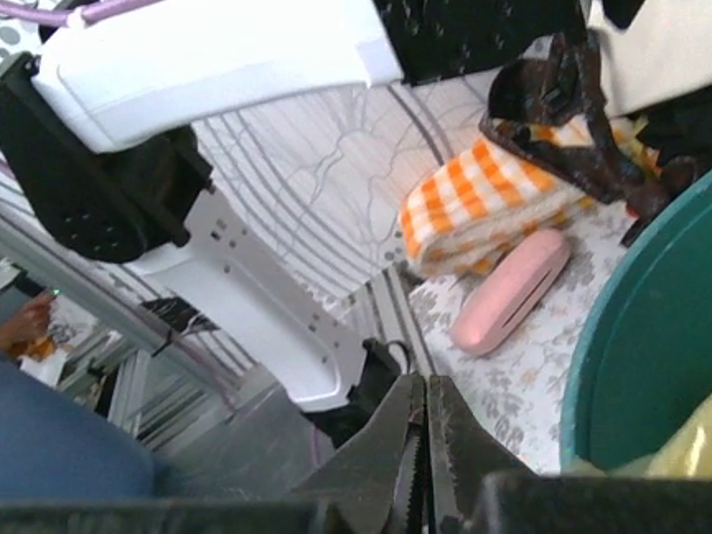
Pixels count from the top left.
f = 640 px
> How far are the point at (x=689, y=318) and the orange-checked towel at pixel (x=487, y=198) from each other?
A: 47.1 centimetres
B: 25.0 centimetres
A
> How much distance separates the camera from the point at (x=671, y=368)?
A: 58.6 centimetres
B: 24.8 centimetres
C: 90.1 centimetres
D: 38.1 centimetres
B
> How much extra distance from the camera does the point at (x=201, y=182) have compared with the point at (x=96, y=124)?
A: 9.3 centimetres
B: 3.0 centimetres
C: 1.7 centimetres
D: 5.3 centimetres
A
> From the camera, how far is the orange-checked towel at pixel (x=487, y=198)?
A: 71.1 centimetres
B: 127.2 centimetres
A
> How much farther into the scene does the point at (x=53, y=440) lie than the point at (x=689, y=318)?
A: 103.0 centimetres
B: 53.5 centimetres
B
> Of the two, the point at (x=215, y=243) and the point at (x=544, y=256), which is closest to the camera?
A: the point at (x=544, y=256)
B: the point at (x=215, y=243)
B
